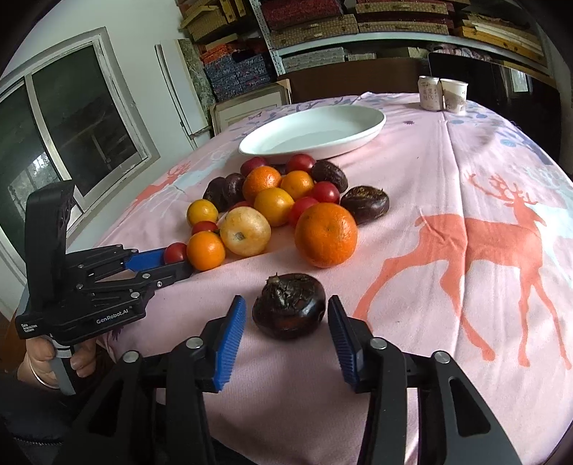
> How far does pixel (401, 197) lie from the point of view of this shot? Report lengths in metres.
~0.197 metres
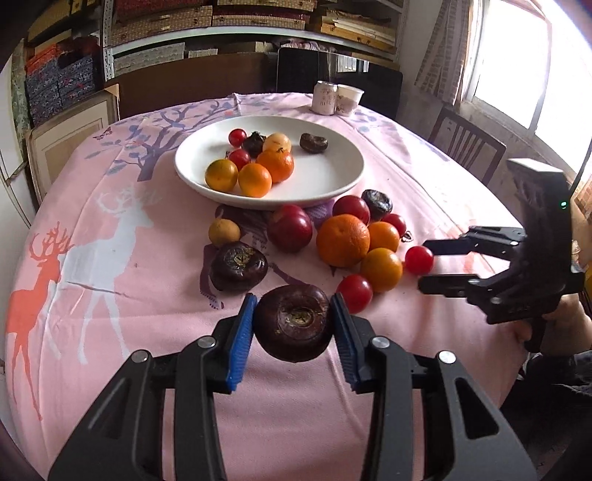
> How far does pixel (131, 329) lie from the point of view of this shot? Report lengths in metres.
~0.137 metres
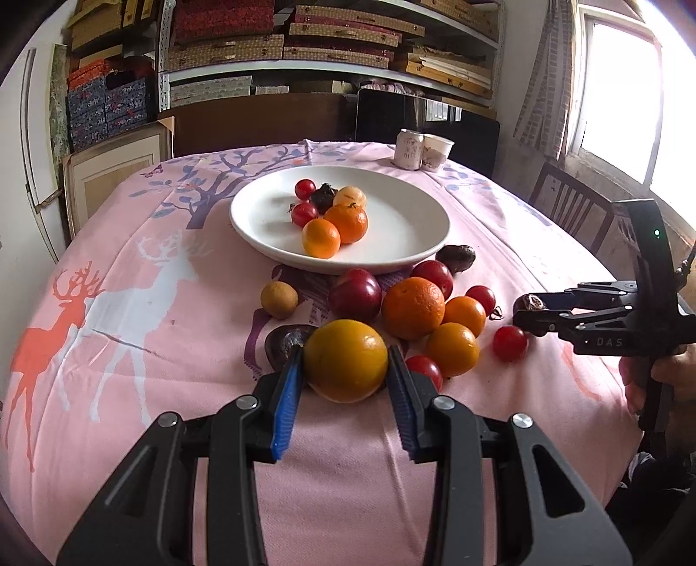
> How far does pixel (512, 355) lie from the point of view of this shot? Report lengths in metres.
~0.175 metres
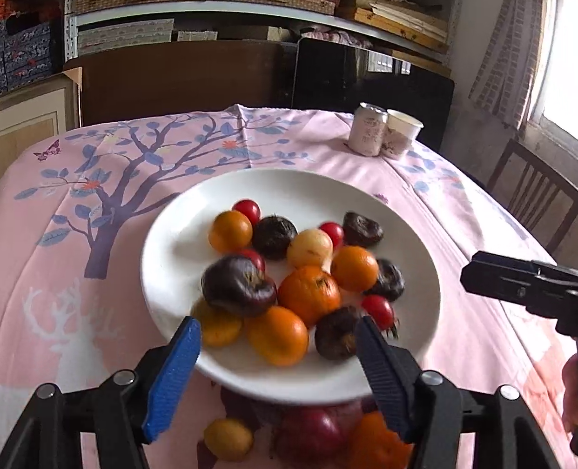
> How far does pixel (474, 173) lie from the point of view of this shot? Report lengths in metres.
~1.357 metres
